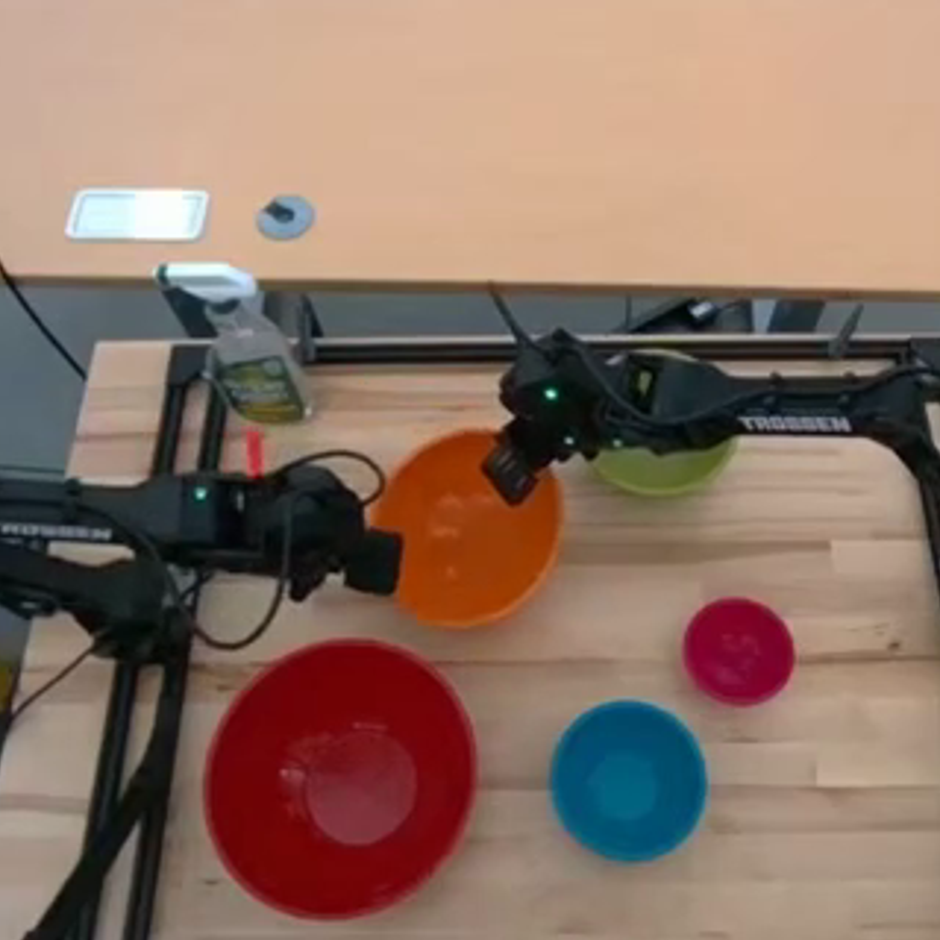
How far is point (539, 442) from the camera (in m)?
0.930
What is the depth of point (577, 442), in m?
0.899
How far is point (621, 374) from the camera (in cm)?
83.1
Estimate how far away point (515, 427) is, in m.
0.944
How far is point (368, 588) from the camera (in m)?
0.896
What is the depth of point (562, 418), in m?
0.893
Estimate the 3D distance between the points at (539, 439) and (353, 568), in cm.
22.0
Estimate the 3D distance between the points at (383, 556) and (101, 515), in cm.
25.2
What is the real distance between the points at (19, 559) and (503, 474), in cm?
43.6
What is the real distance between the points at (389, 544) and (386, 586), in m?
0.039
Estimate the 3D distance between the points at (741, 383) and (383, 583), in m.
0.381
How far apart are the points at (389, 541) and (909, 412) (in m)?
0.478
